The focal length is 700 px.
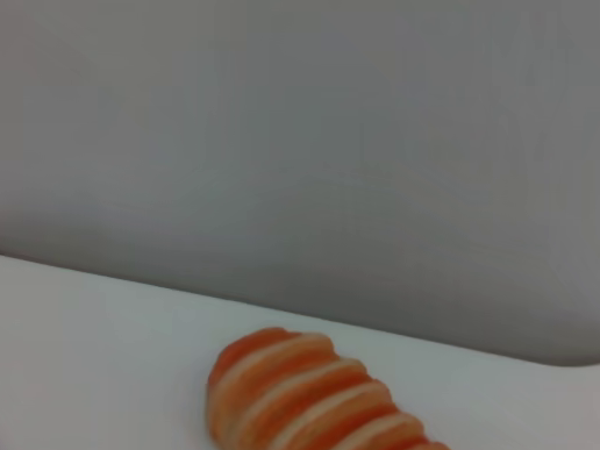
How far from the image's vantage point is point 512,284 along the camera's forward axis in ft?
1.021

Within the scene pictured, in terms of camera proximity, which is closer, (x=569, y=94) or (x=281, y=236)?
(x=569, y=94)

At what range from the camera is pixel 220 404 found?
0.884 ft

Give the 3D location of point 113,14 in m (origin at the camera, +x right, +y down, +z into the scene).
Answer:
(-0.075, -0.085, 0.290)

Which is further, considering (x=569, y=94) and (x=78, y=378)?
(x=78, y=378)

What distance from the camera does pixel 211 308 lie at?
0.346 meters

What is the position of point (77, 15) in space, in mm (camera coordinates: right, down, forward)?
(-92, -86, 296)

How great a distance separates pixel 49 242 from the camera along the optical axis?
40.2 cm

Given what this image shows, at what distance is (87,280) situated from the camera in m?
0.368

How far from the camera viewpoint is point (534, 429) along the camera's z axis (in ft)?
0.924

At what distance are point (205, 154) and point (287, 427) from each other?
5.24 inches

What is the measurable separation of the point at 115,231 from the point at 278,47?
0.155 meters

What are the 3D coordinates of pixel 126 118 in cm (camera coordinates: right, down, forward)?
(-7.9, -4.9, 32.3)

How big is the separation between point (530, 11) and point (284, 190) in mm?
133

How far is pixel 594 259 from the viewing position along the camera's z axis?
0.947 feet

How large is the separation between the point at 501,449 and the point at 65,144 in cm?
24.1

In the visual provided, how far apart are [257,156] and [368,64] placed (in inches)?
2.80

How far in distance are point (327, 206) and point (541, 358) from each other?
0.418ft

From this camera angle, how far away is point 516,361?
12.17 inches

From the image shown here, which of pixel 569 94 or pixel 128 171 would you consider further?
pixel 128 171

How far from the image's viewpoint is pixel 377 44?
0.850 ft
